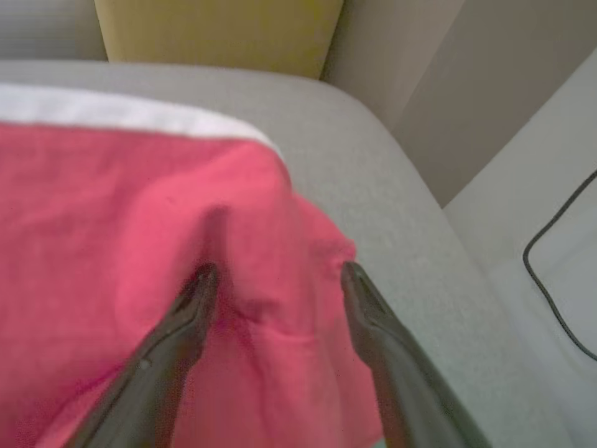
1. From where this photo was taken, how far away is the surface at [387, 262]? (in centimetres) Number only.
22.2
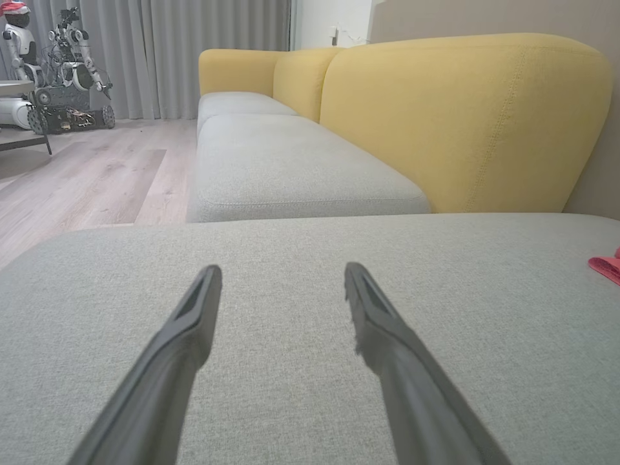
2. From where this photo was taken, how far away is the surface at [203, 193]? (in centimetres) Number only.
67.4
